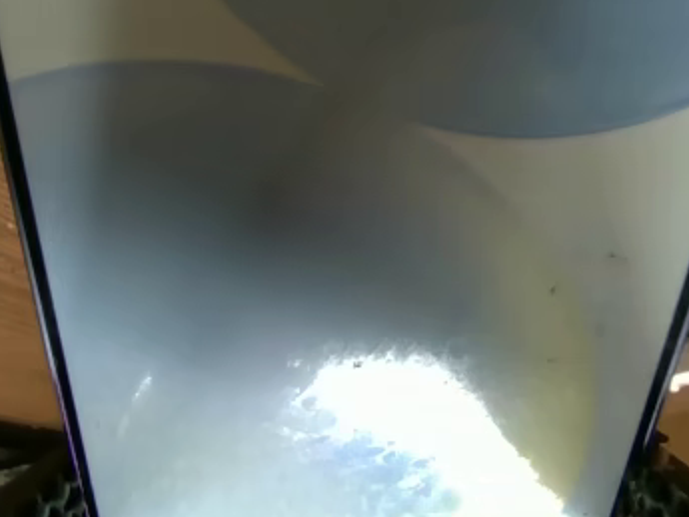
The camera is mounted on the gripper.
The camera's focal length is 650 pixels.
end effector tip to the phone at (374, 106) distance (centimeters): 5.6
